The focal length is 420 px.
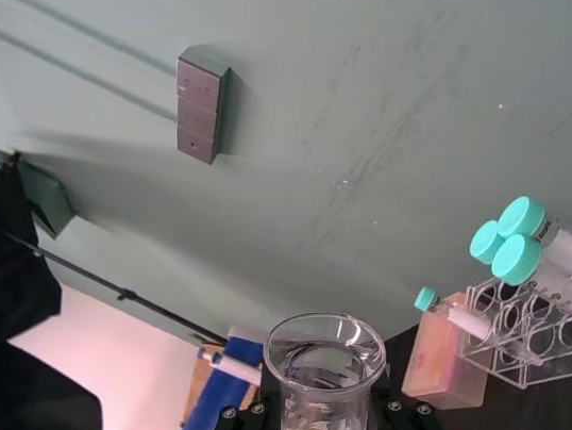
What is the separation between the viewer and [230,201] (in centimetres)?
114.3

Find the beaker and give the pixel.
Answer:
(324, 357)

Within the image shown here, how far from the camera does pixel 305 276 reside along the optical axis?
4.313ft

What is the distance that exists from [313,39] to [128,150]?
0.67 meters

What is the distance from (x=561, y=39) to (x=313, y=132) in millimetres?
424

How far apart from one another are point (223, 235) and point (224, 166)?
0.35 meters

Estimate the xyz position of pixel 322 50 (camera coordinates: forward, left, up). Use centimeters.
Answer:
(67.6, -5.9, 26.4)

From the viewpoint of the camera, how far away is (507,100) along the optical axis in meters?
0.62

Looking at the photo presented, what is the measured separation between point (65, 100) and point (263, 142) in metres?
0.55

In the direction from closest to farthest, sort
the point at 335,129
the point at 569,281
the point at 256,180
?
the point at 569,281, the point at 335,129, the point at 256,180

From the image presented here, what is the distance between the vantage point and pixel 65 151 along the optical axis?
128.3cm

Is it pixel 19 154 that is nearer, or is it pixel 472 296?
pixel 472 296

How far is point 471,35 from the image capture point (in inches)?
22.40

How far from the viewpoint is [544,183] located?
70.4cm

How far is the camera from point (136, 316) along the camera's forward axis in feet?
9.86

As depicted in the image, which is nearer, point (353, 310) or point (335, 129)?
point (335, 129)

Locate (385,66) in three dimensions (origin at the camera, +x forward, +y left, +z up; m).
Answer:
(0.655, -0.155, 0.232)

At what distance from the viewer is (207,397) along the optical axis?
668mm
